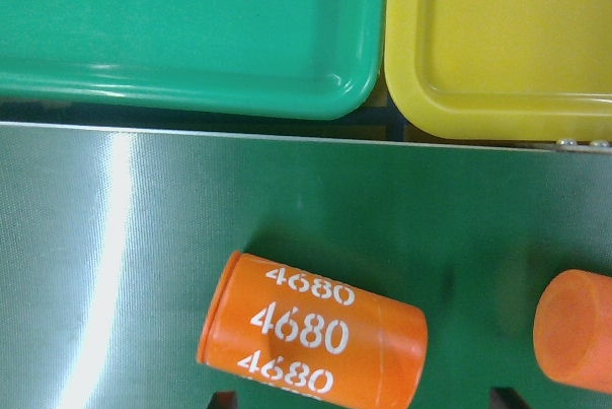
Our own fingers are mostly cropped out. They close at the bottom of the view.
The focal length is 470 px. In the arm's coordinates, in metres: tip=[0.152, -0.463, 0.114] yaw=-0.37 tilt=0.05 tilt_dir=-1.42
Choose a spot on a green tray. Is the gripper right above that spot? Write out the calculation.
Green tray: pixel (255, 53)
Spot straight below the gripper: (357, 387)
Offset right in the image ≈ -0.044 m
Offset up in the image ≈ 0.138 m
Image right, in the arm's axes = (cos(yaw), sin(yaw)) = (cos(-0.37), sin(-0.37)) = (0.932, -0.362)
Image up, in the arm's axes = (-sin(yaw), cos(yaw)) = (0.362, 0.932)
Move = offset right * image right + offset up * image up = -0.044 * (0.932, -0.362) + 0.138 * (0.362, 0.932) = (0.009, 0.145) m
Goal = tip + move = (0.152, -0.463) + (0.009, 0.145) = (0.161, -0.318) m
Length of the move = sqrt(0.009^2 + 0.145^2) = 0.145 m
Lined up (within 0.02 m)? 0.145 >= 0.02, so no
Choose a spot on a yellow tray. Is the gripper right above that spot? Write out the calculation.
Yellow tray: pixel (484, 65)
Spot straight below the gripper: (357, 387)
Offset right in the image ≈ 0.077 m
Offset up in the image ≈ 0.131 m
Image right, in the arm's axes = (cos(yaw), sin(yaw)) = (cos(-0.37), sin(-0.37)) = (0.932, -0.362)
Image up, in the arm's axes = (-sin(yaw), cos(yaw)) = (0.362, 0.932)
Move = offset right * image right + offset up * image up = 0.077 * (0.932, -0.362) + 0.131 * (0.362, 0.932) = (0.119, 0.094) m
Goal = tip + move = (0.152, -0.463) + (0.119, 0.094) = (0.271, -0.369) m
Length of the move = sqrt(0.119^2 + 0.094^2) = 0.152 m
Lined up (within 0.02 m)? 0.152 >= 0.02, so no
